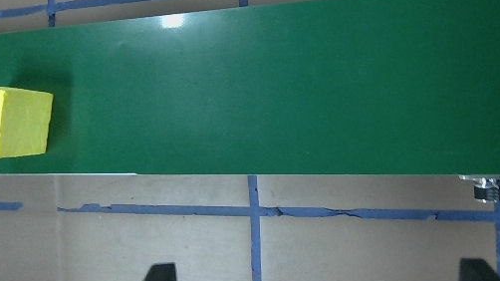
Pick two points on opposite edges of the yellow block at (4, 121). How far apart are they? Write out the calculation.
Real size ≈ 6.5 cm
Opposite edges: (1, 158), (7, 87)
Size in the image = √((7 − 1)² + (158 − 87)²) = 71 px
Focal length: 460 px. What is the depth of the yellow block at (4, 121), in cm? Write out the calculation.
Depth = focal length × real size / size in the image = 460 × 6.5 / 71 = 42.1 cm
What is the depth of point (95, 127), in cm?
45.3
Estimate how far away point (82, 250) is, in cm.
55.2
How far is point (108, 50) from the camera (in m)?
0.45
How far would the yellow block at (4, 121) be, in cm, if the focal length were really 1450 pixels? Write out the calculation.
Depth = focal length × real size / size in the image = 1450 × 6.5 / 71 = 132.7 cm
